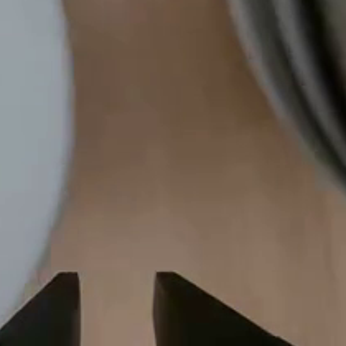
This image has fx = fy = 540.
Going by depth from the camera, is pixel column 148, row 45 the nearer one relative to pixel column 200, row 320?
No.
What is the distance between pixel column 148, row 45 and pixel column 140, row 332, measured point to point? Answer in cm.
That's roughly 8.9 centimetres.
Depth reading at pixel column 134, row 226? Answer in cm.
Pixel column 134, row 226 sits about 16.4 centimetres away.
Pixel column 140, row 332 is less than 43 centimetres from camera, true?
Yes.
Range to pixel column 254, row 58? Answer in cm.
Roughly 15.6 centimetres from the viewpoint.
